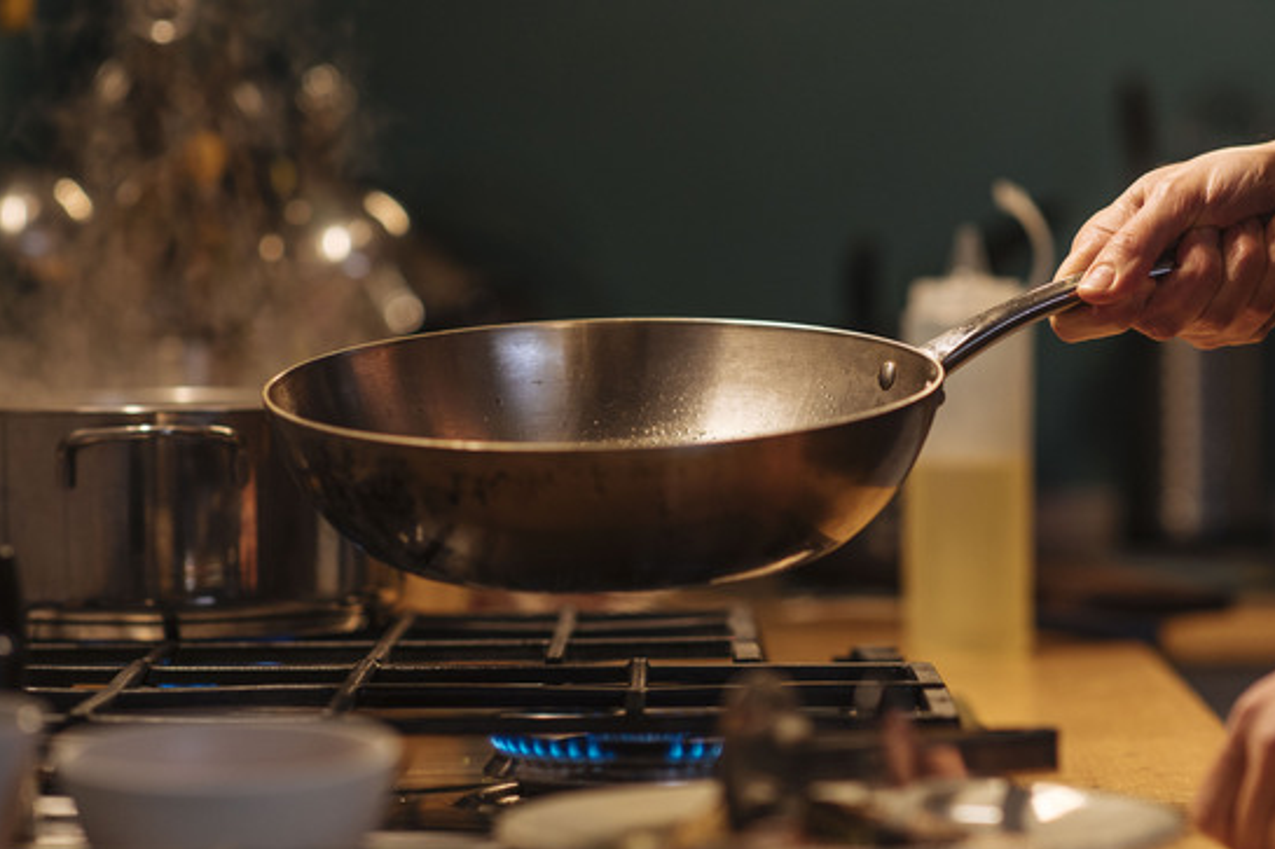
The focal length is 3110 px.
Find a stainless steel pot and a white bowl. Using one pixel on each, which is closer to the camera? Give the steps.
Stainless steel pot: at (129, 501), depth ≈ 148.7 cm
White bowl: at (228, 789), depth ≈ 101.1 cm
Compare the depths: 101.1 < 148.7
Closer: white bowl
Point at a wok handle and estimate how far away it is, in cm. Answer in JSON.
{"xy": [1067, 298], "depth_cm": 137.8}
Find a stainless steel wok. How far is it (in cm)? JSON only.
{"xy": [621, 443], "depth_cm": 131.7}
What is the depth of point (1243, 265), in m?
1.435
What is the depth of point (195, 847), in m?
1.019
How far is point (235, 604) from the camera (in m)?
1.500
